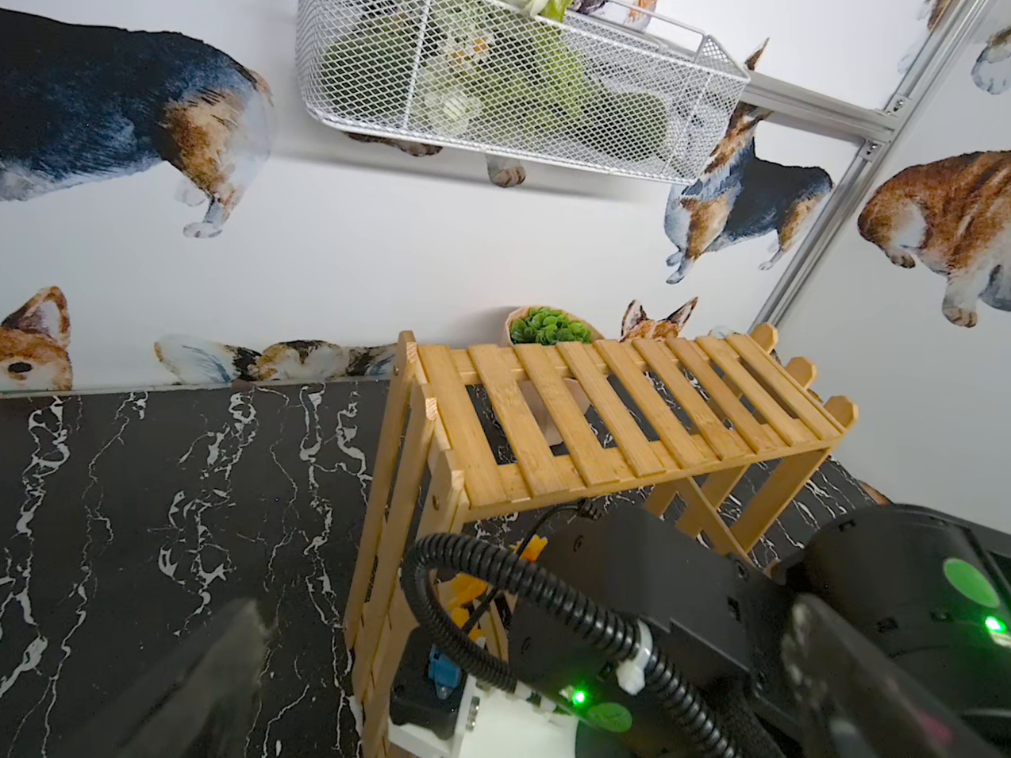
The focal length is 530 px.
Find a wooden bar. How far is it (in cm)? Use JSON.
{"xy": [582, 359], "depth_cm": 32.9}
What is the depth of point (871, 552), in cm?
16.3
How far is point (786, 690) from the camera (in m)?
0.16
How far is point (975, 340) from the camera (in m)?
0.72
